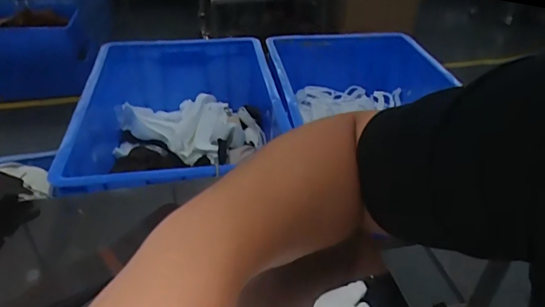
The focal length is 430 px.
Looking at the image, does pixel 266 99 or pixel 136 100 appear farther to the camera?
pixel 136 100

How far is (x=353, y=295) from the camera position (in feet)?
1.142

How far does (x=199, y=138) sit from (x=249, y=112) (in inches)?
4.80

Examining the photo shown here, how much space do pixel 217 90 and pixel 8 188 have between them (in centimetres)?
60.9

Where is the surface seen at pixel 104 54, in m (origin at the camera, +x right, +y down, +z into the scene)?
(-0.370, -0.219, 0.942)

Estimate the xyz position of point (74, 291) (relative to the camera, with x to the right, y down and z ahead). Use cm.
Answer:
(-16.4, 11.4, 35.4)

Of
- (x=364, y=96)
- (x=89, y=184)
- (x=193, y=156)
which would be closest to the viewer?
(x=89, y=184)

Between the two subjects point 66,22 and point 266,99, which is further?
point 66,22

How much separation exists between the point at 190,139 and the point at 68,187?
0.342 m

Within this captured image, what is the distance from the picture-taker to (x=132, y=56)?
97.7cm

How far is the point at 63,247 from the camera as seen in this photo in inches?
15.63

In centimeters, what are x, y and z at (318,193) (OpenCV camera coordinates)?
(3.7, 3.2, 34.8)

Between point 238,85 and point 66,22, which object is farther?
point 66,22

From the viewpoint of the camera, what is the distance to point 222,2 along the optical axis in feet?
7.848

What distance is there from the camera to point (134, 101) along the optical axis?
3.432ft

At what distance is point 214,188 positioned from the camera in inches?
11.83

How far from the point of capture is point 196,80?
1010 mm

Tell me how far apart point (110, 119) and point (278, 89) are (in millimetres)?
374

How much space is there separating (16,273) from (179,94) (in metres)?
0.710

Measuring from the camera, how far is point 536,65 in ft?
0.987

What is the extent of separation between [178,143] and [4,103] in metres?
1.678

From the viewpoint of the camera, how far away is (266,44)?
3.250 ft

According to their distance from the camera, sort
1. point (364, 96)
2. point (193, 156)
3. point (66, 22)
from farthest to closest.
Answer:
point (66, 22) → point (364, 96) → point (193, 156)
